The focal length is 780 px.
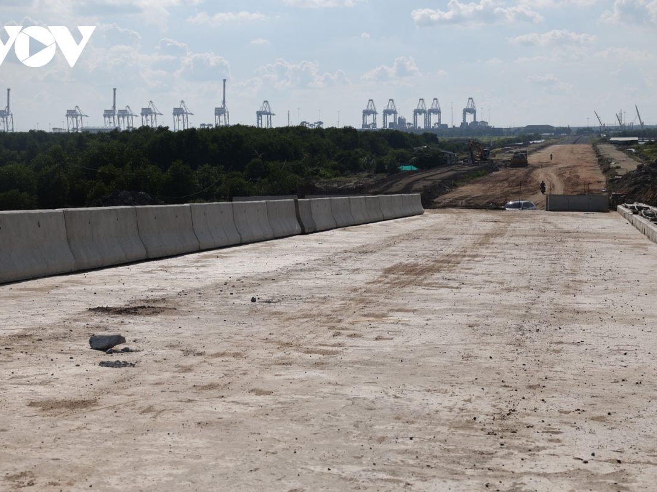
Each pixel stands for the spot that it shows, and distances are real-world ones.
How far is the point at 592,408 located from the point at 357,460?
91.0 inches

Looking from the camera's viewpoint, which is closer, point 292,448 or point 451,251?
point 292,448

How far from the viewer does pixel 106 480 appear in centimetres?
458

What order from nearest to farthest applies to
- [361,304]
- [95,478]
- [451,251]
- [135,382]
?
[95,478] → [135,382] → [361,304] → [451,251]

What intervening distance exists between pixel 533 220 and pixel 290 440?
108 ft

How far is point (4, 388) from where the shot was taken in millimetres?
6521

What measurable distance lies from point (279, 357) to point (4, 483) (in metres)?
3.65

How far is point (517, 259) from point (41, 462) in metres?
14.6

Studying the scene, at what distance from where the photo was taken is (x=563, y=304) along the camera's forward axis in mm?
11620

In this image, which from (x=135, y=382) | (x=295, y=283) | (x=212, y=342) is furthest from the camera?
(x=295, y=283)

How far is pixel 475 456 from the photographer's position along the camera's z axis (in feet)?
16.7

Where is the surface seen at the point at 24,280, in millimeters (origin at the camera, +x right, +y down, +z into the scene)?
(-5061, 569, 12869)

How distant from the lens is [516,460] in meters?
5.04

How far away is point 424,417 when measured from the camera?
594 centimetres

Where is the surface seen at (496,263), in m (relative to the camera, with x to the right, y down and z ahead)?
(3.71, 0.39, 17.23)

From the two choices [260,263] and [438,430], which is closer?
[438,430]

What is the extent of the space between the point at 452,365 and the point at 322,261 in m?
9.53

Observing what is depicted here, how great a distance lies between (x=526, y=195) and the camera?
64.7m

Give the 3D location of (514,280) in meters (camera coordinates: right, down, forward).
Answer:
(3.39, 0.63, 14.24)

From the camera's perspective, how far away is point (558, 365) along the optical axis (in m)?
7.73

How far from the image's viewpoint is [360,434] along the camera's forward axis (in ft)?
18.1

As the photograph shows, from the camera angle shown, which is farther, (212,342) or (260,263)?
(260,263)

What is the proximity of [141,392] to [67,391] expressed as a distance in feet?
2.05
